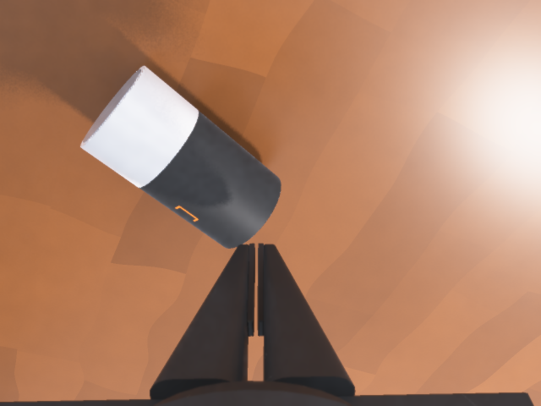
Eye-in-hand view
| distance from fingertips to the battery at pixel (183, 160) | 3.6 centimetres |
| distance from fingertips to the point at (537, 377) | 22.0 centimetres |
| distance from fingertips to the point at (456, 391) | 20.1 centimetres |
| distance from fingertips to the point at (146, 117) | 5.2 centimetres |
